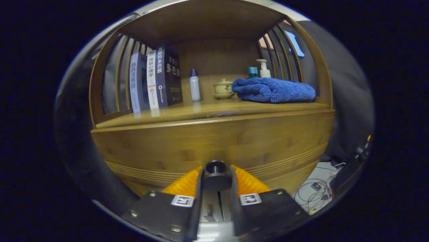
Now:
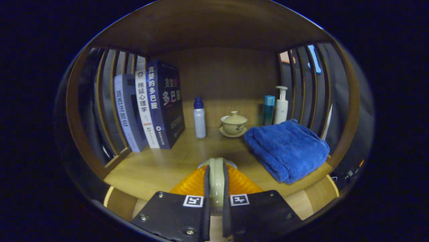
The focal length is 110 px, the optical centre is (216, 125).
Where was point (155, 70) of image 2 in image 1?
[163, 49]
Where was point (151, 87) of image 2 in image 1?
[159, 59]
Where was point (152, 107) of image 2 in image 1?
[158, 71]
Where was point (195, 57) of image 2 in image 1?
[191, 46]
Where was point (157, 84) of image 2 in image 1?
[163, 57]
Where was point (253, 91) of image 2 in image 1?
[240, 68]
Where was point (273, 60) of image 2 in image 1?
[255, 46]
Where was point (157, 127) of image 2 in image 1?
[159, 86]
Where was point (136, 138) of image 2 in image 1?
[140, 99]
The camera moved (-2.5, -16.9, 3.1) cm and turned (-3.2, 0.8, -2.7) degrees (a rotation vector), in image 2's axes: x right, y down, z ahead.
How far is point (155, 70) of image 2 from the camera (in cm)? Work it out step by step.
In image 1: (163, 49)
Lens distortion: too large to triangulate
Depth ≈ 19.8 cm
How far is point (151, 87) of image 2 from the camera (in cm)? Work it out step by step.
In image 1: (159, 59)
Lens distortion: too large to triangulate
Depth ≈ 21.3 cm
